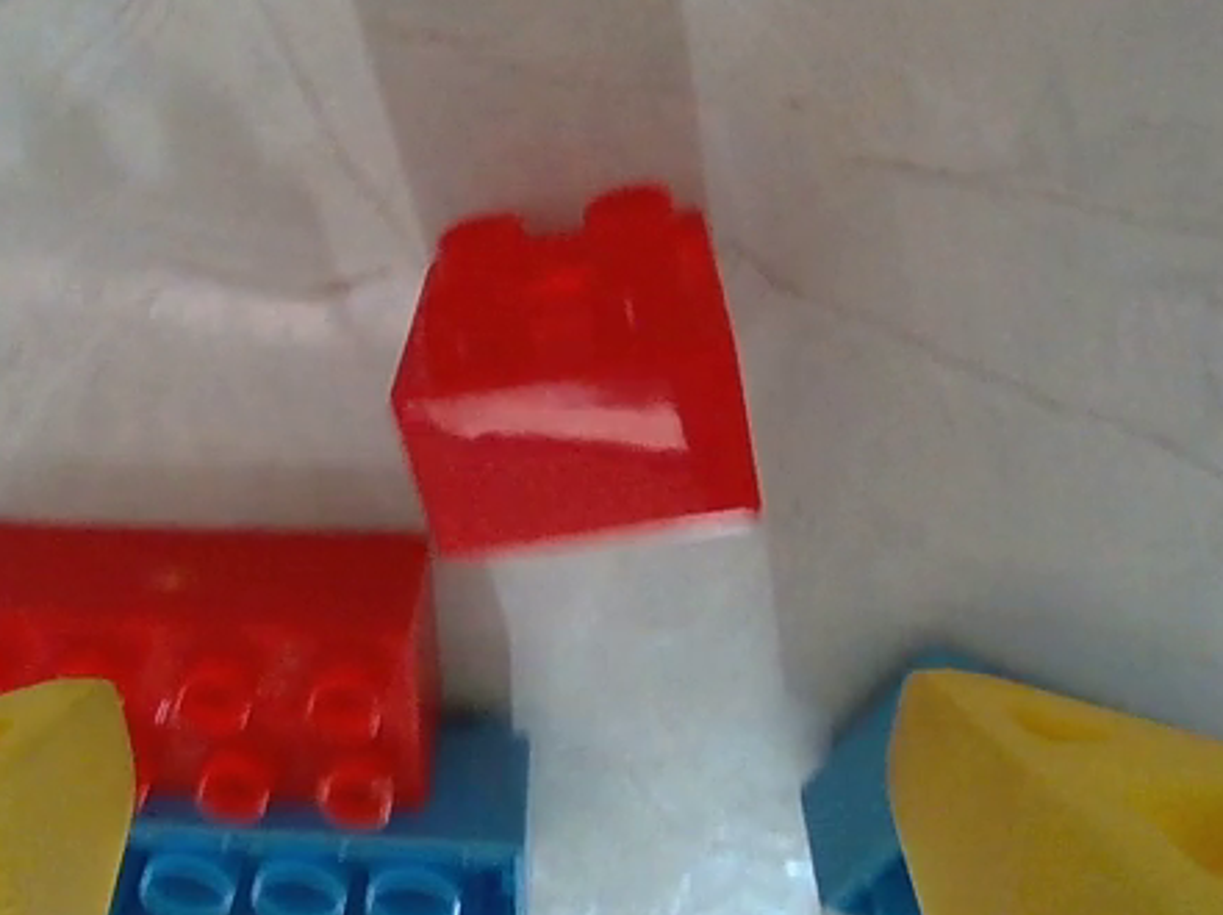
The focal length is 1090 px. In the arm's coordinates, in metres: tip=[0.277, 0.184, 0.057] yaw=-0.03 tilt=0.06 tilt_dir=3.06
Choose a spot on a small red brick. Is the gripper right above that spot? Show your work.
Small red brick: at (575, 381)
Going straight down, the gripper lands at: (526, 432)
Offset right in the picture ~ 0.005 m
Offset up in the picture ~ 0.025 m
Picture right, in the arm's axes = (cos(yaw), sin(yaw)) = (cos(-0.03), sin(-0.03)) = (1.000, -0.030)
Picture up, in the arm's axes = (-sin(yaw), cos(yaw)) = (0.030, 1.000)
Move = offset right * picture right + offset up * picture up = 0.005 * (1.000, -0.030) + 0.025 * (0.030, 1.000) = (0.006, 0.025) m
Target = tip + move = (0.277, 0.184) + (0.006, 0.025) = (0.283, 0.209) m
Length of the move = sqrt(0.006**2 + 0.025**2) = 0.026 m
Lined up (within 0.02 m)? 0.026 >= 0.02, so no
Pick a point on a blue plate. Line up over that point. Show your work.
Blue plate: at (325, 883)
Going straight down, the gripper lands at: (526, 432)
Offset right in the picture ~ -0.026 m
Offset up in the picture ~ -0.059 m
Picture right, in the arm's axes = (cos(yaw), sin(yaw)) = (cos(-0.03), sin(-0.03)) = (1.000, -0.030)
Picture up, in the arm's axes = (-sin(yaw), cos(yaw)) = (0.030, 1.000)
Move = offset right * picture right + offset up * picture up = -0.026 * (1.000, -0.030) + (-0.059) * (0.030, 1.000) = (-0.028, -0.058) m
Target = tip + move = (0.277, 0.184) + (-0.028, -0.058) = (0.249, 0.126) m
Length of the move = sqrt((-0.028)**2 + (-0.058)**2) = 0.064 m
Already lined up (within 0.02 m)? 0.064 >= 0.02, so no
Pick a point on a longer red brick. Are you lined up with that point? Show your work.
Longer red brick: at (184, 655)
Going straight down, the gripper lands at: (526, 432)
Offset right in the picture ~ -0.041 m
Offset up in the picture ~ -0.021 m
Picture right, in the arm's axes = (cos(yaw), sin(yaw)) = (cos(-0.03), sin(-0.03)) = (1.000, -0.030)
Picture up, in the arm's axes = (-sin(yaw), cos(yaw)) = (0.030, 1.000)
Move = offset right * picture right + offset up * picture up = -0.041 * (1.000, -0.030) + (-0.021) * (0.030, 1.000) = (-0.042, -0.020) m
Target = tip + move = (0.277, 0.184) + (-0.042, -0.020) = (0.235, 0.164) m
Length of the move = sqrt((-0.042)**2 + (-0.020)**2) = 0.047 m
Lined up (within 0.02 m)? 0.047 >= 0.02, so no
